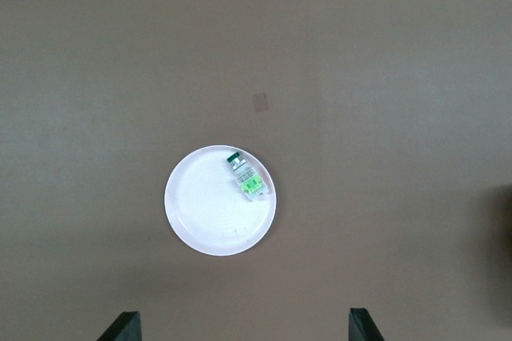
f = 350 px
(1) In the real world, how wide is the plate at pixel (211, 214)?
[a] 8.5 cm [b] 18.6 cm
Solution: [b] 18.6 cm
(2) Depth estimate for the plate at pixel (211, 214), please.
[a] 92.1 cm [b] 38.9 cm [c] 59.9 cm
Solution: [c] 59.9 cm
